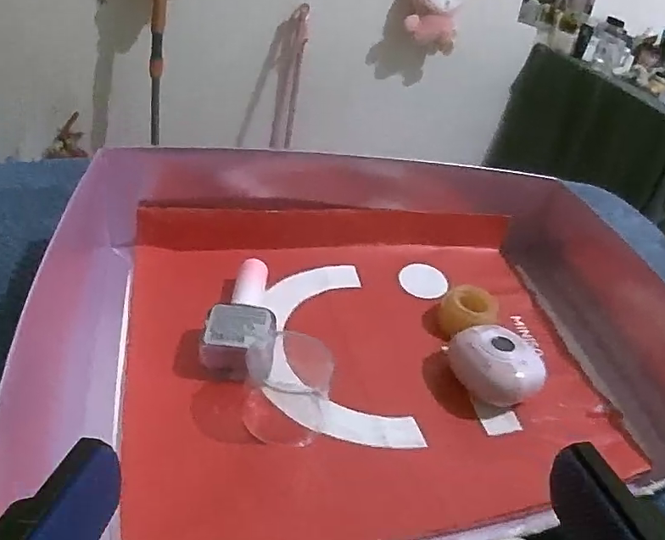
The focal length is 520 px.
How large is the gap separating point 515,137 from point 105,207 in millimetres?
1606

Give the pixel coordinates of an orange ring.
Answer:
(467, 311)

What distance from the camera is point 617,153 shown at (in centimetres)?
123.9

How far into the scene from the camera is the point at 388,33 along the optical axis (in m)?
1.415

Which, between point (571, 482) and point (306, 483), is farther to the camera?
point (306, 483)

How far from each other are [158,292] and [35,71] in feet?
4.230

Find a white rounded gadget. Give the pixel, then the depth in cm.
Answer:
(497, 362), 24.8 cm

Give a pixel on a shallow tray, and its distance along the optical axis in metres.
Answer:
(49, 297), 0.185 metres

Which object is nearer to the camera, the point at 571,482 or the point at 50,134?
the point at 571,482

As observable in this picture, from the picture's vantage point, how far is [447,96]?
158.2 centimetres

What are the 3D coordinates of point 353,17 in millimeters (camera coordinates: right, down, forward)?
(58, -715, 1360)

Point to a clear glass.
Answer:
(290,382)

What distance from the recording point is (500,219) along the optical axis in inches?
14.44

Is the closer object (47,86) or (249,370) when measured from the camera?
(249,370)

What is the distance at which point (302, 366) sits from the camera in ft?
0.856

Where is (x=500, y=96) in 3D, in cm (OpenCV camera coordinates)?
(56.2, -58.8, 163.0)

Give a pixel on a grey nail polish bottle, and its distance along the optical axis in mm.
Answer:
(240,332), 244 mm

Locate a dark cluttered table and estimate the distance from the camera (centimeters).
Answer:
(633,136), 118.0 centimeters

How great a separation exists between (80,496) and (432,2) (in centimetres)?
147.2

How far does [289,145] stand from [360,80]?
288 mm

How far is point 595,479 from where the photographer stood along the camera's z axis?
88mm

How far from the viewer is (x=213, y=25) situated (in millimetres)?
1272

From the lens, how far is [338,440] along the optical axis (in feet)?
0.741
